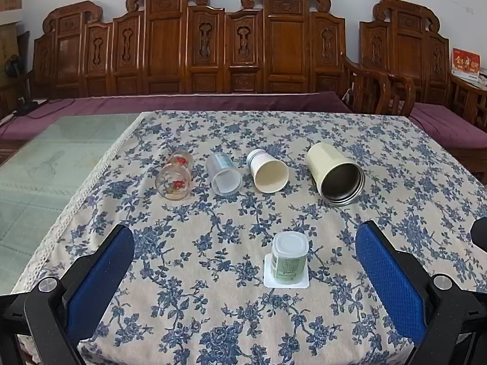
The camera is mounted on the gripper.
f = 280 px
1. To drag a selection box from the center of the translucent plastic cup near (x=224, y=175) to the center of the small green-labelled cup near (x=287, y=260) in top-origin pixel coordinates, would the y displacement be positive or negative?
Positive.
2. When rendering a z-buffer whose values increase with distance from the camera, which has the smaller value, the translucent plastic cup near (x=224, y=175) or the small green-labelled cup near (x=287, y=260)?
The small green-labelled cup.
